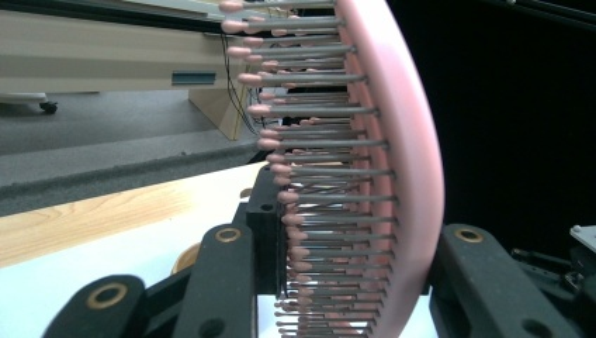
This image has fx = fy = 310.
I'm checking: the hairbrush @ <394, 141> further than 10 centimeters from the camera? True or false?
false
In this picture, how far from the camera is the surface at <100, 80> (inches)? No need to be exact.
The depth of the surface at <100, 80> is 48 inches.
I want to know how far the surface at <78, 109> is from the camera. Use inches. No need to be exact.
The surface at <78, 109> is at a depth of 65 inches.
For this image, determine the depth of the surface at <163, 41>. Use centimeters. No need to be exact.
The camera sees the surface at <163, 41> at a depth of 127 centimeters.
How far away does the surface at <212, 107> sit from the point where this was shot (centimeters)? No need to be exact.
From the viewpoint of this photo, the surface at <212, 107> is 187 centimeters away.
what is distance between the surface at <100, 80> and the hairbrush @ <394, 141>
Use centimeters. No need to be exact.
The segment joining the surface at <100, 80> and the hairbrush @ <394, 141> has a length of 144 centimeters.
